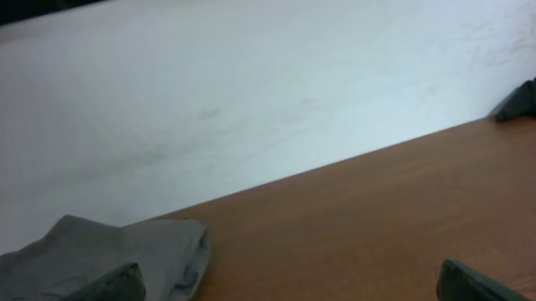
[INFO] forward distance from the jaw tips along the gripper's axis to the grey cloth seen at column 84, row 248: 257 mm
[INFO] left/right shift for the grey cloth seen at column 84, row 248: left: 291 mm
